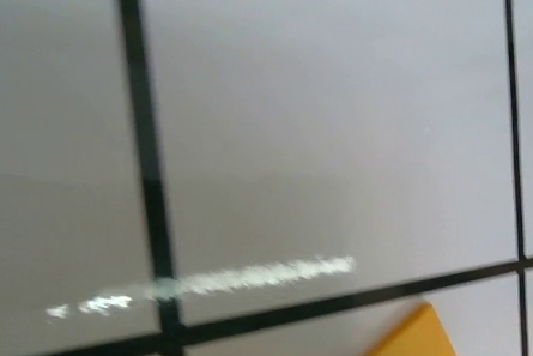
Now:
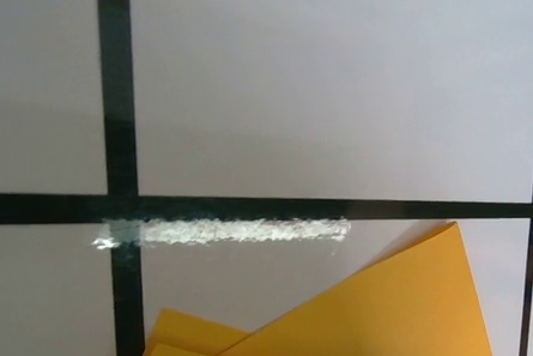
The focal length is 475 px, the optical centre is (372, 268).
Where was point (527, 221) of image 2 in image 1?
[513, 275]
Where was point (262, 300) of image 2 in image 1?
out of view
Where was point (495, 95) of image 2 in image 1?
[471, 167]
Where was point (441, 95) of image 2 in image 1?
[422, 178]
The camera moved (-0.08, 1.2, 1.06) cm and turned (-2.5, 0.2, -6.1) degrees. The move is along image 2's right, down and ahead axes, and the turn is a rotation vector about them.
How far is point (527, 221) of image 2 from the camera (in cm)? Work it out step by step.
In image 1: (513, 275)
Lens distortion: small
With the camera's turn undone = (513, 275) rotated by (2.5, -0.2, 6.1) degrees = (511, 269)
Shift in y = 269 - 221 = 48 px
Pixels from centre = 269 - 268 = 1 px
Depth = (focal length * move down - pixels from centre * move ahead) / shift = (475 * 1.2 - 1 * 1.06) / 48 = (570 - 1.06) / 48 = 568.94 / 48 = 11.9 cm
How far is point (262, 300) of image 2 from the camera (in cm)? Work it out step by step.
In image 1: out of view, so can't triangulate
Depth ≈ 8.2 cm
